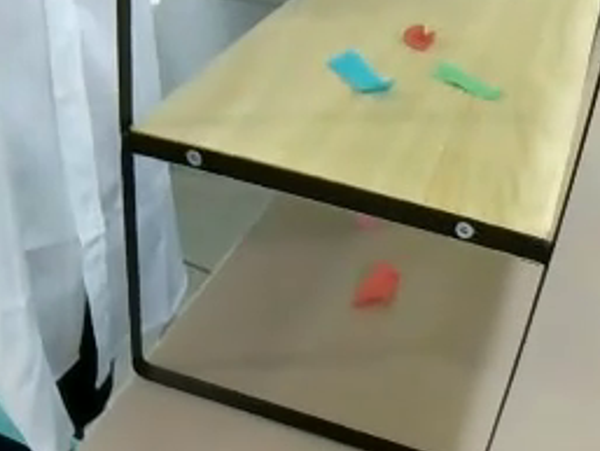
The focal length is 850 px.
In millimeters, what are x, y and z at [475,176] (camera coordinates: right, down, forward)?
(79, -23, 380)

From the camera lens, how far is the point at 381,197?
1.189ft

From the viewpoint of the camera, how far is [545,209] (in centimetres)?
36.3

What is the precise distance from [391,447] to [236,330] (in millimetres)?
131

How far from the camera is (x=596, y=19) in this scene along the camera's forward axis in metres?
0.583

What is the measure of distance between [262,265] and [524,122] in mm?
224

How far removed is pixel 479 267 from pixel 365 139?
0.747ft

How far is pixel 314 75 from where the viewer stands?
0.453m

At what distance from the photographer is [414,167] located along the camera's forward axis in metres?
0.381

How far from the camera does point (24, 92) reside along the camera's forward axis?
0.600 metres

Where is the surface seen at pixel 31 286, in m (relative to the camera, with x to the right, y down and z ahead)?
(-0.204, 0.044, 0.624)

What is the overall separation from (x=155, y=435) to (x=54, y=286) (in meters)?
0.253

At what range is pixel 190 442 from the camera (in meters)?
0.446

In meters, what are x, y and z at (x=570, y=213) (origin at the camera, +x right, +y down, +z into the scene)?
(0.218, -0.012, 0.662)

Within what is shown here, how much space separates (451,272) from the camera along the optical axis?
1.924 feet

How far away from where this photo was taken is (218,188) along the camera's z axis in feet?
7.248

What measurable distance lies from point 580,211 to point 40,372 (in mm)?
444

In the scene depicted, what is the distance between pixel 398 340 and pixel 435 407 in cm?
6.0
